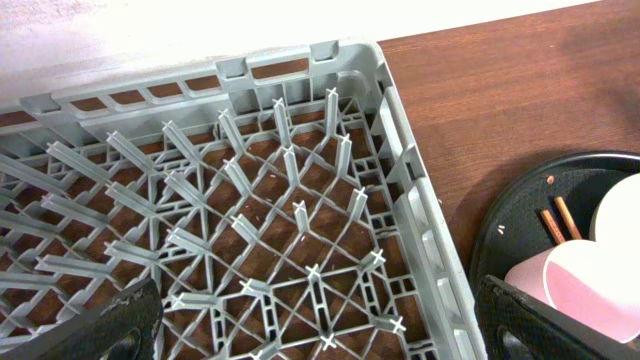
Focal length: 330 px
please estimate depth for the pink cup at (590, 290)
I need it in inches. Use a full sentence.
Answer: The distance between the lens and the pink cup at (590, 290) is 10.5 inches.
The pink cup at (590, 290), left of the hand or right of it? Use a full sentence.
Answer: Compared with the jaws, the pink cup at (590, 290) is off to the right.
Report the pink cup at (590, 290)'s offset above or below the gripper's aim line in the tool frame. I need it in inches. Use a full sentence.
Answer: For the arm to point straight at the pink cup at (590, 290), its up/down shift in the gripper's frame is 5.0 inches down.
